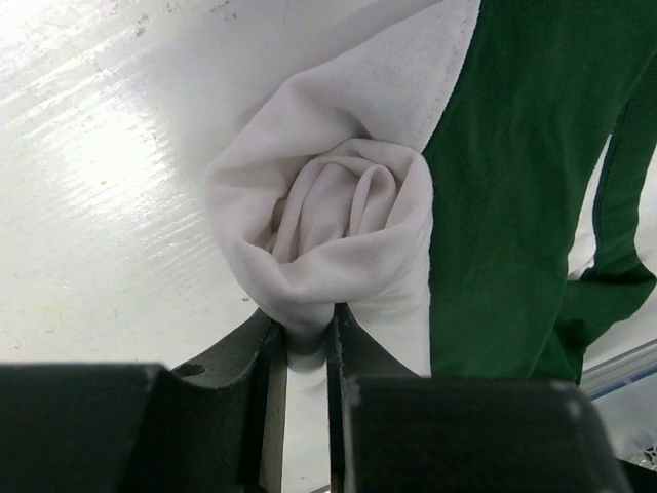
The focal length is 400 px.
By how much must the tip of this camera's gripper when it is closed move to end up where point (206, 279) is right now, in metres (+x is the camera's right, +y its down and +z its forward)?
(-0.043, -0.005, 0.013)

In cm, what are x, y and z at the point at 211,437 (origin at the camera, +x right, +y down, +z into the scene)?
(-1.5, 2.5, 5.4)

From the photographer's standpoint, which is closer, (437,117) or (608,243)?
(437,117)

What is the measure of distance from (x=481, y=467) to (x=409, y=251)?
4.27 inches

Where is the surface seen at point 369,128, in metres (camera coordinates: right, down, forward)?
(0.013, -0.038, 0.126)

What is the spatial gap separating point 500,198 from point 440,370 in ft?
0.40

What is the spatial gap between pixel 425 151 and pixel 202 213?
8.0 centimetres

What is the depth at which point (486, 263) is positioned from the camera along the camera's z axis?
0.614ft

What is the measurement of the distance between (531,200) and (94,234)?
171 millimetres

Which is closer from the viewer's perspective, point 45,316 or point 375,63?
point 375,63

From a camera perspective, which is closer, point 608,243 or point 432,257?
point 432,257

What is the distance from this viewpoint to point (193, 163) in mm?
127

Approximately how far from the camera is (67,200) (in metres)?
0.12

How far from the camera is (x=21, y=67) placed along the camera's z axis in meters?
0.10

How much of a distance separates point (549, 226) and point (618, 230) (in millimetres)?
55

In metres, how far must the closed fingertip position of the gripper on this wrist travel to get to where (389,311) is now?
0.04

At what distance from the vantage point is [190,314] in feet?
0.57

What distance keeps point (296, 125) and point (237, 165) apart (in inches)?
0.90

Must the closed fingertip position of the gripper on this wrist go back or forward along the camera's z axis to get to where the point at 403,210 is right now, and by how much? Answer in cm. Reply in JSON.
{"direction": "back", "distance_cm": 1.9}

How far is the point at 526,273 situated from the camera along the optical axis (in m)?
0.20

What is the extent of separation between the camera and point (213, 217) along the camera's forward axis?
13.5 centimetres

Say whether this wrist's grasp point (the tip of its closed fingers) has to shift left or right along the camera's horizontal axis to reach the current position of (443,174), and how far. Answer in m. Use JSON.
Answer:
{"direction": "right", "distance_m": 0.049}

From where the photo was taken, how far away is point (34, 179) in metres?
0.12

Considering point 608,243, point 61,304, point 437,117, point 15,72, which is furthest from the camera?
point 608,243

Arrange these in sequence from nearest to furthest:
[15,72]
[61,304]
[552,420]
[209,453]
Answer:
[552,420] < [209,453] < [15,72] < [61,304]

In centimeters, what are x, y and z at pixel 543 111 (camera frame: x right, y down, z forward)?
(7.8, -5.0, 14.3)

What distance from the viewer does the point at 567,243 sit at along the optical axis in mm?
195
